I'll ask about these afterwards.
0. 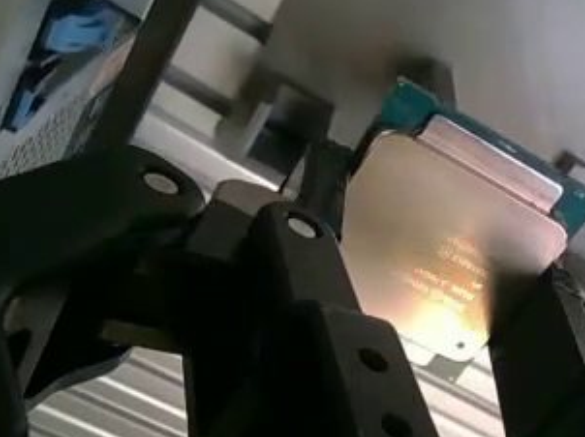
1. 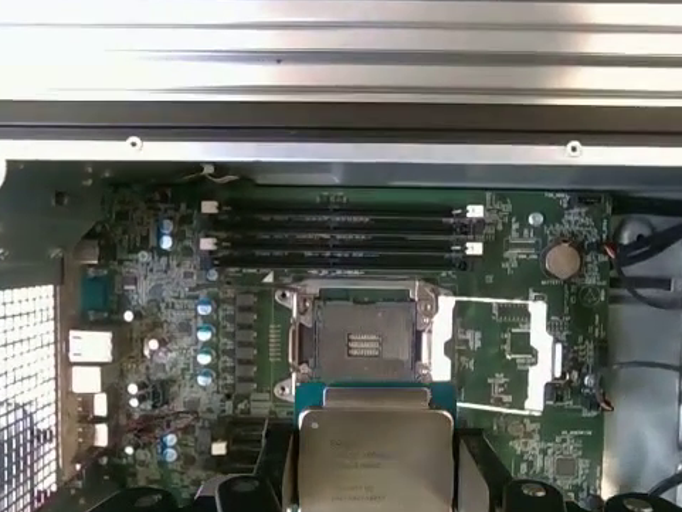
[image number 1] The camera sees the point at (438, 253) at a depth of 32 cm.
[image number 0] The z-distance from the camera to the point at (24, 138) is 24 cm.
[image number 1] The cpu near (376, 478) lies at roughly 15 cm from the camera.
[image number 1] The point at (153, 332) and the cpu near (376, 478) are 21 cm apart.
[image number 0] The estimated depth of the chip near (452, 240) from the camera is 14 cm.
